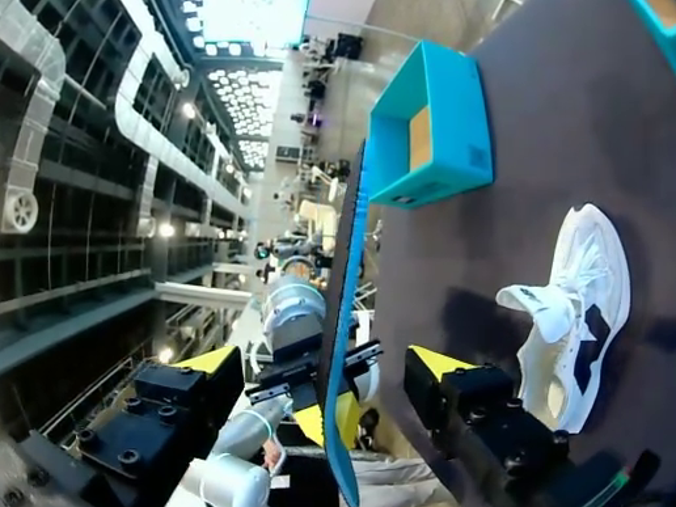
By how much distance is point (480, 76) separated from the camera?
0.447m

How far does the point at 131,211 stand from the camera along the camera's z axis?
14.708ft

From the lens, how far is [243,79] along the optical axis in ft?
18.693

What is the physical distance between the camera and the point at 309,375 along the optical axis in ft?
0.757

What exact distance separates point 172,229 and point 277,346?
6.885 m

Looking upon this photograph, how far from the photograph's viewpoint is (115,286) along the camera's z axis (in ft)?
13.787

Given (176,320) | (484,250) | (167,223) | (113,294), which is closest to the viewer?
(484,250)

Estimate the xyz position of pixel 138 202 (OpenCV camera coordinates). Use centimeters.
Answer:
(-406.2, -103.4, 449.2)

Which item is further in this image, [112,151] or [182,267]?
[182,267]

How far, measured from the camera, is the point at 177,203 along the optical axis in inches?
233.14

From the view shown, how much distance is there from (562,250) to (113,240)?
19.611ft

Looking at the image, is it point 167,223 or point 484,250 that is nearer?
point 484,250

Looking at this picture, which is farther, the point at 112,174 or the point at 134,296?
the point at 134,296

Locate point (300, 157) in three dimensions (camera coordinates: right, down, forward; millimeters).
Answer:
(-890, -2315, 6363)

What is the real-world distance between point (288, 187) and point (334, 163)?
177.5 centimetres

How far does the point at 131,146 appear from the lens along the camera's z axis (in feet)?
12.371

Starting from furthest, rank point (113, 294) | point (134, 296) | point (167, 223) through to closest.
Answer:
point (167, 223) → point (134, 296) → point (113, 294)

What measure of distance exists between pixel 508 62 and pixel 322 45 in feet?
21.190

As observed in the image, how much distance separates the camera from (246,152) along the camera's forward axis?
6.631 m

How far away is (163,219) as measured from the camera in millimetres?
5384

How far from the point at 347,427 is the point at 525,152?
46.1 cm

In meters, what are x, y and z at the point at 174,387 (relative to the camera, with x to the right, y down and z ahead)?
(-0.045, 0.038, 0.061)

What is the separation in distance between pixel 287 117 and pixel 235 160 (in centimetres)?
178.4
